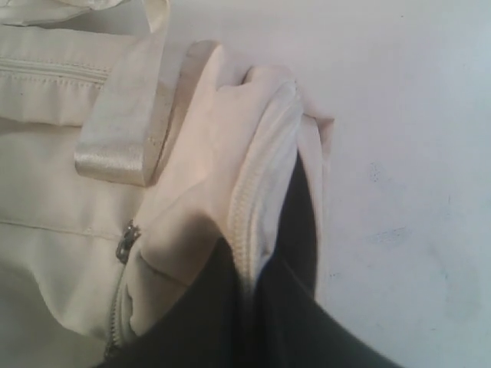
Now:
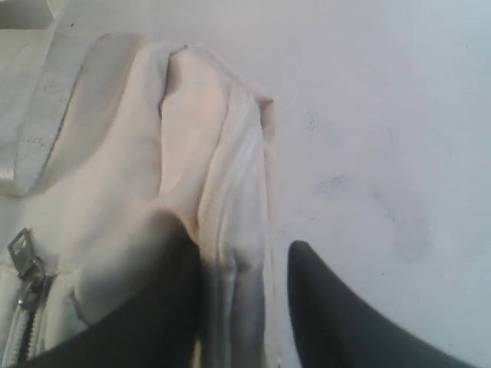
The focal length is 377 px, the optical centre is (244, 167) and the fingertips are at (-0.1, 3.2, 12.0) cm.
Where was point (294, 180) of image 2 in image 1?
[354, 226]
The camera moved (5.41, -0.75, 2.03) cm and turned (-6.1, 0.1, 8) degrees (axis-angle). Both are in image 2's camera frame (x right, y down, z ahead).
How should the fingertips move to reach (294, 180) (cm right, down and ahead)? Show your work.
Match in image 1: (354, 226)
Lens distortion: small
Corrected for the turn = (354, 226) rotated by (6.1, -0.1, -8) degrees = (357, 170)
Parallax in x = 357 − 294 = 63 px
Pixels from centre = 357 − 244 = 113 px
Depth = (focal length × move right − pixels from centre × move ahead) ÷ parallax = (377 × 5.41 − 113 × 2.03) ÷ 63 = (2039.57 − 229.39) ÷ 63 = 1810.18 ÷ 63 = 28.7 cm
Right of the camera = (x − centre x) × depth ÷ focal length = (294 − 244) × 28.7 ÷ 377 = 3.8 cm
Down from the camera = (y − centre y) × depth ÷ focal length = (180 − 167) × 28.7 ÷ 377 = 1.0 cm
Offset = (right, down, depth) − fingertips = (3.8, 1.0, 28.7) − (-0.1, 3.2, 12.0) = (3.9, -2.2, 16.7) cm
Between the fingers? no
